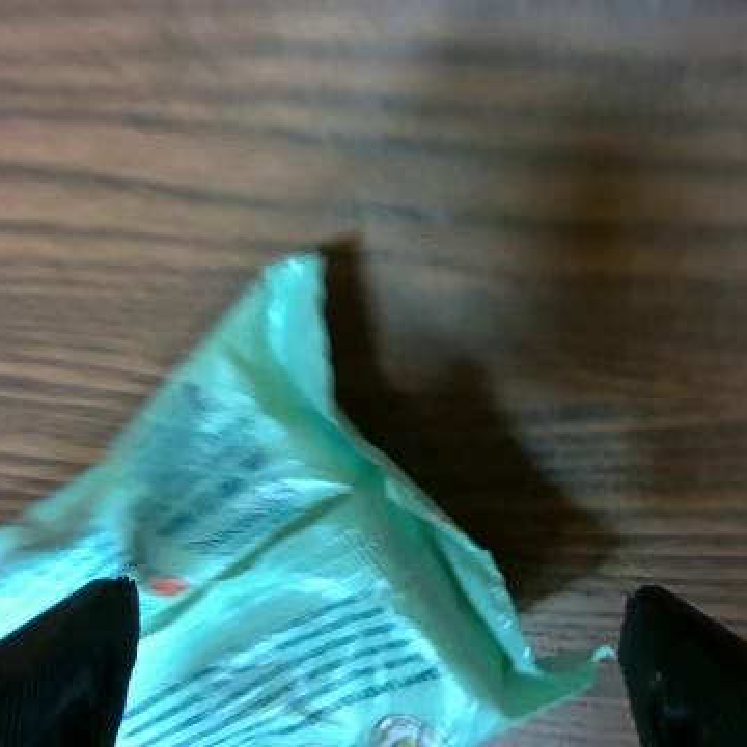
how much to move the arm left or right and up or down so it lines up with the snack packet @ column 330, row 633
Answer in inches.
left by 0.3 inches and down by 0.5 inches

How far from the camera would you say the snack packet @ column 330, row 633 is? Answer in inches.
4.3 inches

